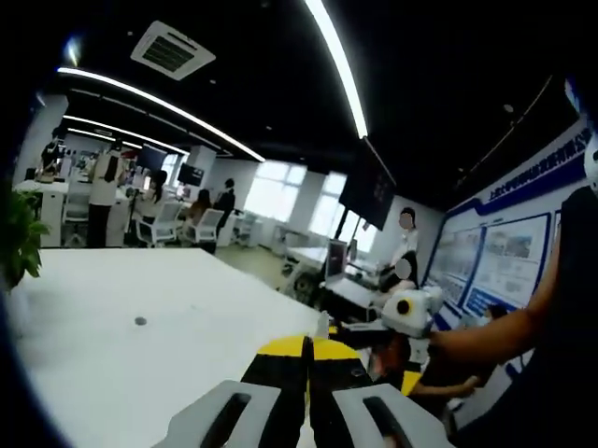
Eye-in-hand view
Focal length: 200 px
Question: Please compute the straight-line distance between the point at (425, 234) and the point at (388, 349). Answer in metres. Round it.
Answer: 4.39

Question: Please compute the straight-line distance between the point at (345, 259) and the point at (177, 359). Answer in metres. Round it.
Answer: 1.05

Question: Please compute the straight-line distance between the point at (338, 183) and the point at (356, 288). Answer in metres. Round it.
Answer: 3.95

